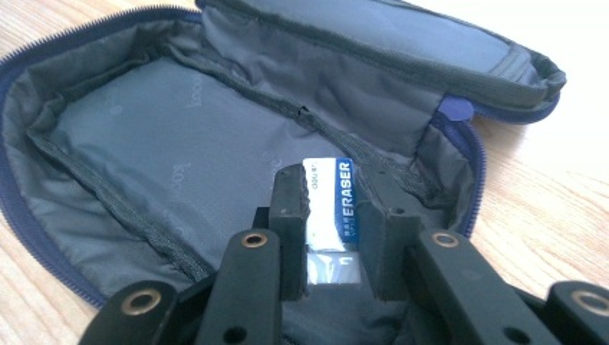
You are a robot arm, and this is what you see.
### what depth is the surface at <589, 177> at
Roughly is fine.
~152 mm

### Judging by depth only, is the surface at <422, 253> nearer to the viewer than the surface at <593, 282>?
Yes

### Guess how far the surface at <302, 321> is from the lens. Roughly is fine.
~114 mm

### Depth comparison between the surface at <362, 101> and the surface at <471, 25>: which is farther?
The surface at <471, 25>

### distance camera the surface at <35, 30>
Roughly is fine.
~239 mm

